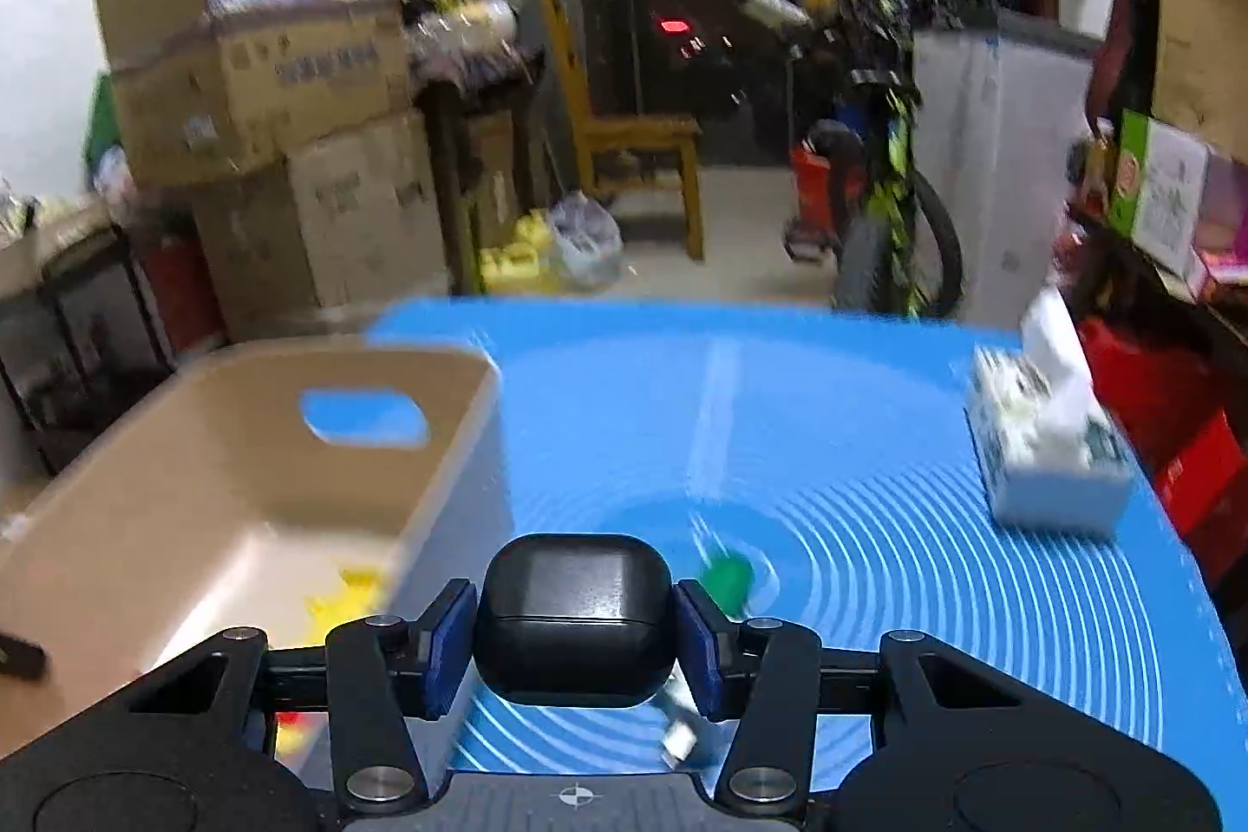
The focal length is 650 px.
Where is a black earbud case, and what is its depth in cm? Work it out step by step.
Position in the image: (577, 619)
Edge pixels: (574, 533), (574, 707)
Size in pixels = 707 - 533 = 174 px
Physical size ~ 3.4 cm
Depth = focal length * physical size / size in pixels = 650 * 3.4 / 174 = 12.7 cm
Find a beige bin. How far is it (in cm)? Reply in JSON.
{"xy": [234, 463], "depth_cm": 35.5}
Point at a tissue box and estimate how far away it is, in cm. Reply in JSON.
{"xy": [1045, 446], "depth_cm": 29.6}
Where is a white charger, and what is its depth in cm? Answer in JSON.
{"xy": [681, 737], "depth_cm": 23.1}
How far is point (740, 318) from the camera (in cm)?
57.0
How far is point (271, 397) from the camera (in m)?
0.345
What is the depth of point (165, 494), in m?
0.307
